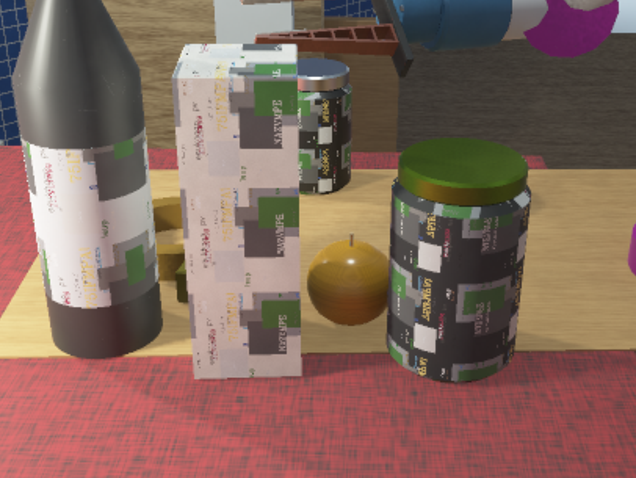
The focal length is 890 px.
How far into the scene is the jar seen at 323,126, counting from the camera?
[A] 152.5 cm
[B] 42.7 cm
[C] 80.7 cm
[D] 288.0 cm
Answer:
C
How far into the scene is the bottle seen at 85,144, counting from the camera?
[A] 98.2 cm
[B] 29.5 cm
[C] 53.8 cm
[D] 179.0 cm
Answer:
C
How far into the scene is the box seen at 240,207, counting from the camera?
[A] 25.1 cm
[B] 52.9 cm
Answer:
B
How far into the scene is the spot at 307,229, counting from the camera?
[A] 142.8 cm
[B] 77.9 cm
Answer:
B
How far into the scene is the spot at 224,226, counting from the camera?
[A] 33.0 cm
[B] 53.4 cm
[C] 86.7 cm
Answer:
B
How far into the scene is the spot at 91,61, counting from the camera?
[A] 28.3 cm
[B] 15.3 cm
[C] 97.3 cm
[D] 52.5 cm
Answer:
D
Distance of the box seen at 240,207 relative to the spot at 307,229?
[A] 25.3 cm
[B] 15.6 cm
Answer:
A
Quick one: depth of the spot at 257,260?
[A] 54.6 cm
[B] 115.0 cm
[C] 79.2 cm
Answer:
A
